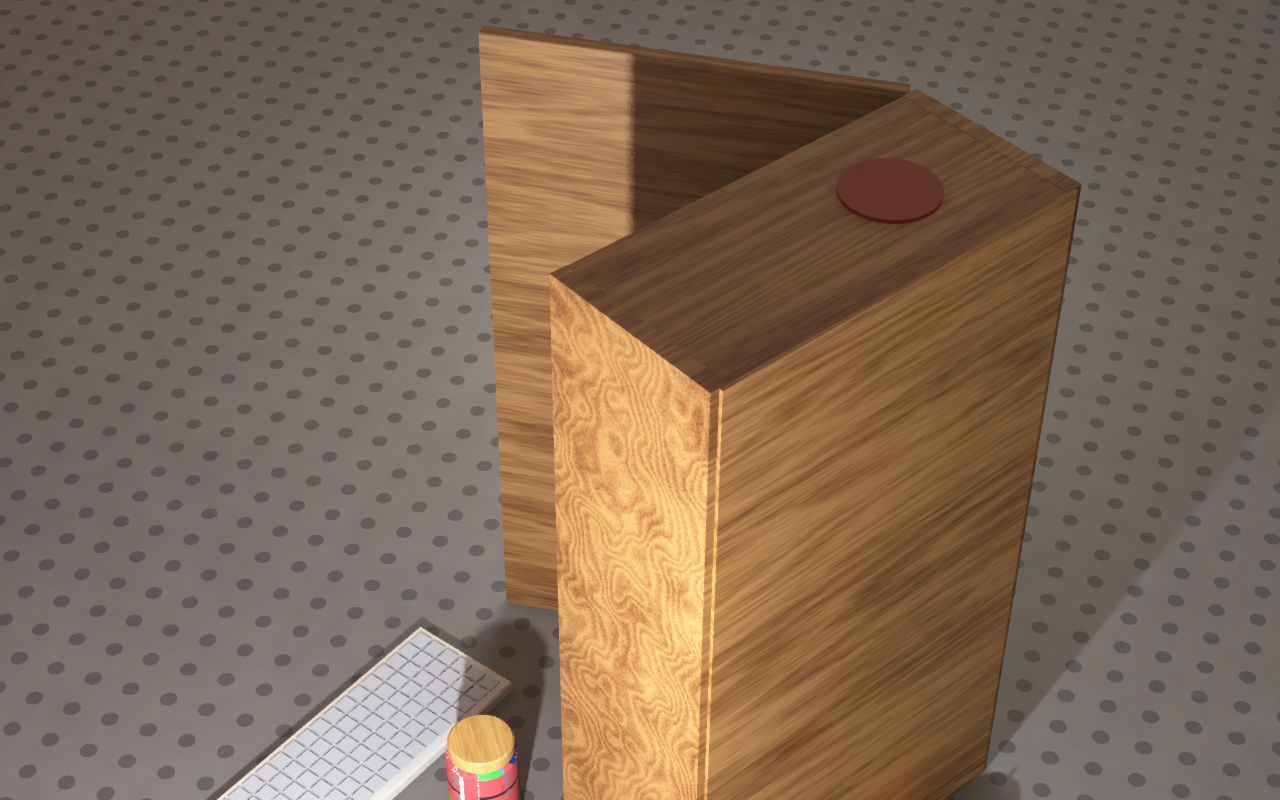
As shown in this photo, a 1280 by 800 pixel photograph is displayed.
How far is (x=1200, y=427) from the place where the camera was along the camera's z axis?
2.639 m

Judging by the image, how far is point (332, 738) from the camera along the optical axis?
224.5 centimetres

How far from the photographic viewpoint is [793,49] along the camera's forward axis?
3.275 meters

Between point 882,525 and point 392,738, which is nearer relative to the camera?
point 882,525

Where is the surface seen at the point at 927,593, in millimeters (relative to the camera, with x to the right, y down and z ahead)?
(253, 170, 1953)

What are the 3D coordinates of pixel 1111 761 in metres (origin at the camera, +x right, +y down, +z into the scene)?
(0.478, 0.366, 2.250)

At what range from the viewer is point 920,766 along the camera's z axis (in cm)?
212.9

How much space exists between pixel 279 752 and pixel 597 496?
2.063ft

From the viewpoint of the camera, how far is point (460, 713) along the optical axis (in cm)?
227.1

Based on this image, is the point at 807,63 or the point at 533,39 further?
the point at 807,63

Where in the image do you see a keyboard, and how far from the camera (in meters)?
(379, 727), 2.261 meters

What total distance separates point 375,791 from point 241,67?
1390 millimetres

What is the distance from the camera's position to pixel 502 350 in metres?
2.179

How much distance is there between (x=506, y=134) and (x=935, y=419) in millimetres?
488

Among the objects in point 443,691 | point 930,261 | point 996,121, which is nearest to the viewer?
point 930,261

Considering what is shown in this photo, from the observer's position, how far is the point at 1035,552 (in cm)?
247.7

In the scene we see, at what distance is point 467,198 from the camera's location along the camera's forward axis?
2985mm

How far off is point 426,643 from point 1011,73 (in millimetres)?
1379

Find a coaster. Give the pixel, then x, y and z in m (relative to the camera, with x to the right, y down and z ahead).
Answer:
(890, 190), at (0.199, -0.166, 1.761)
